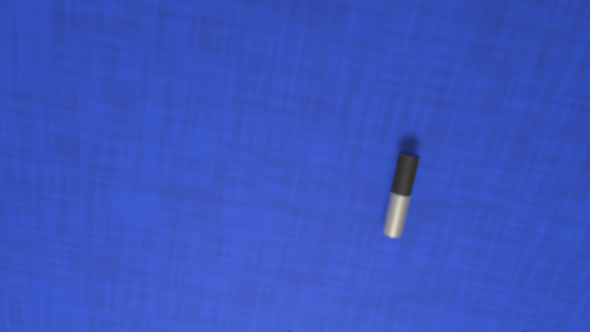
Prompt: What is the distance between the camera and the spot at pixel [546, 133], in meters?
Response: 0.207m

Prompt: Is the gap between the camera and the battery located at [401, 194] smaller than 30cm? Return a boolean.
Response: true

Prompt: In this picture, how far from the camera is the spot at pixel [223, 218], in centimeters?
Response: 22.5cm

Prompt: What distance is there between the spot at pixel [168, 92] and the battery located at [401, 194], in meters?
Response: 0.126m

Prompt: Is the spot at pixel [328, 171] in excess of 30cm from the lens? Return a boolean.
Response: false

